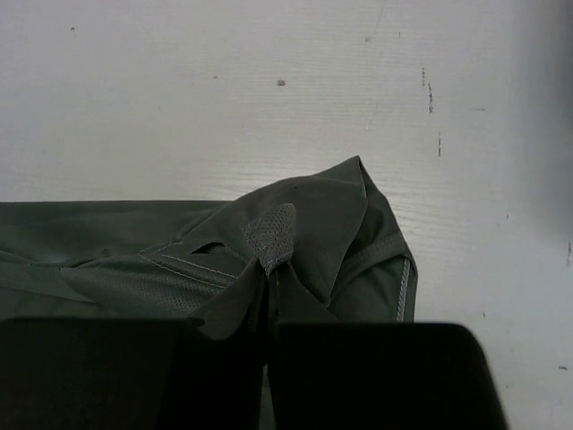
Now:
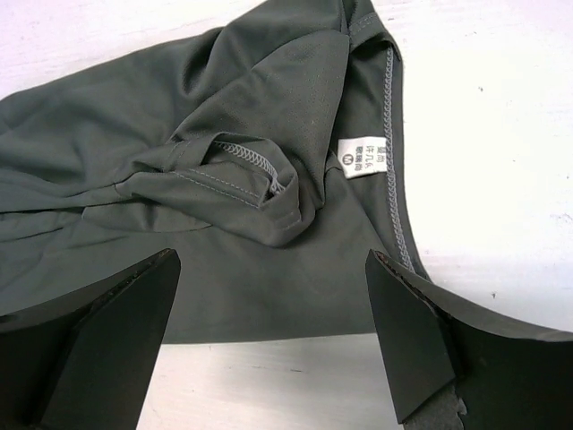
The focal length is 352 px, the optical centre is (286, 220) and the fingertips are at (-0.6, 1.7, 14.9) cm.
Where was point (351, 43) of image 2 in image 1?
[374, 257]
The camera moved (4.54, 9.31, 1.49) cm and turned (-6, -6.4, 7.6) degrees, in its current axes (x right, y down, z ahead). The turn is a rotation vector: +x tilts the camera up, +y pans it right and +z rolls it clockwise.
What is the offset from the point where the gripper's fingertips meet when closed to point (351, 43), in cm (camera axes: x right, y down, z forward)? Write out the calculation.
Match in image 1: (374, 257)
Lens distortion: small
Corrected for the turn = (374, 257) rotated by (6, 6.4, -7.6) degrees = (418, 206)
Disparity in y = 206 - 43 = 163 px
Pixels from centre = 206 - 220 = -14 px
Depth = (focal length · move down - pixels from centre · move ahead) / disparity = (352 · 9.31 - (-14) · 1.49) / 163 = (3277.12 - (-20.86)) / 163 = 3297.98 / 163 = 20.2 cm
Right of the camera = (x - centre x) · depth / focal length = (351 - 286) · 20.2 / 352 = 3.7 cm
Down from the camera = (y - centre y) · depth / focal length = (43 - 220) · 20.2 / 352 = -10.2 cm
From the fingertips = (right, down, depth) - fingertips = (3.7, -10.2, 20.2) - (-0.6, 1.7, 14.9) = (4.3, -11.9, 5.3) cm
Between the fingers? no
